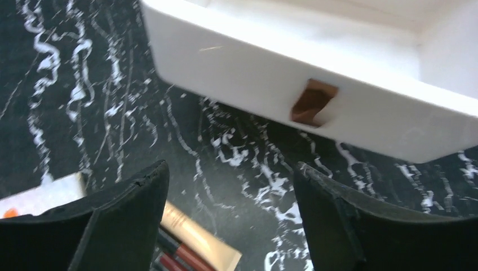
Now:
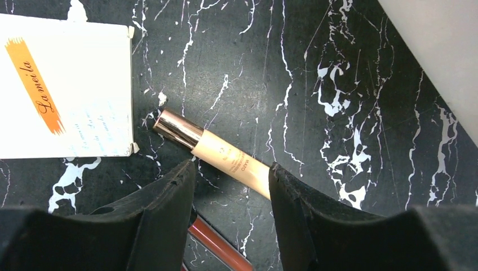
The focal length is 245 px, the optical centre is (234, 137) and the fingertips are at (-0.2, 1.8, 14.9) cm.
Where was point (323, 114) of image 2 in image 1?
[231, 167]
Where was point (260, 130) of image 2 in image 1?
[189, 198]
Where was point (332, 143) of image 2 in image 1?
[249, 182]
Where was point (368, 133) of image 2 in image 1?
[273, 163]
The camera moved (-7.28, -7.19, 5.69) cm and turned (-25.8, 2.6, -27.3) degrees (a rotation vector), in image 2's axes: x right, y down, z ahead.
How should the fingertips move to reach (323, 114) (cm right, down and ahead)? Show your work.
Same point in image 1: (231, 167)
Lens distortion: small
Corrected for the turn = (231, 167) rotated by (25.8, -2.6, 27.3) degrees = (233, 50)
Shift in x = 233 - 323 = -90 px
Pixels from centre = 233 - 234 = -1 px
Depth = (focal length * move right - pixels from centre * move ahead) / shift = (245 * (-7.28) - (-1) * 5.69) / (-90) = (-1783.6 - (-5.69)) / (-90) = -1777.91 / (-90) = 19.8 cm
Right of the camera = (x - centre x) * depth / focal length = (323 - 234) * 19.8 / 245 = 7.2 cm
Down from the camera = (y - centre y) * depth / focal length = (114 - 137) * 19.8 / 245 = -1.9 cm
Offset = (right, down, depth) - fingertips = (7.2, -1.9, 19.8) - (-0.2, 1.8, 14.9) = (7.4, -3.7, 4.9) cm
Is that point where the fingertips would close? no
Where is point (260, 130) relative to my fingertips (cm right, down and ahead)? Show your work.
Same point in image 1: (189, 198)
Lens distortion: small
Corrected for the turn = (189, 198) rotated by (25.8, -2.6, 27.3) degrees = (180, 59)
Shift in x = 180 - 260 = -80 px
Pixels from centre = 180 - 234 = -54 px
Depth = (focal length * move right - pixels from centre * move ahead) / shift = (245 * (-7.28) - (-54) * 5.69) / (-80) = (-1783.6 - (-307.26)) / (-80) = -1476.34 / (-80) = 18.5 cm
Right of the camera = (x - centre x) * depth / focal length = (260 - 234) * 18.5 / 245 = 2.0 cm
Down from the camera = (y - centre y) * depth / focal length = (130 - 137) * 18.5 / 245 = -0.5 cm
Offset = (right, down, depth) - fingertips = (2.0, -0.5, 18.5) - (-0.2, 1.8, 14.9) = (2.2, -2.3, 3.6) cm
Is that point where the fingertips would close? no
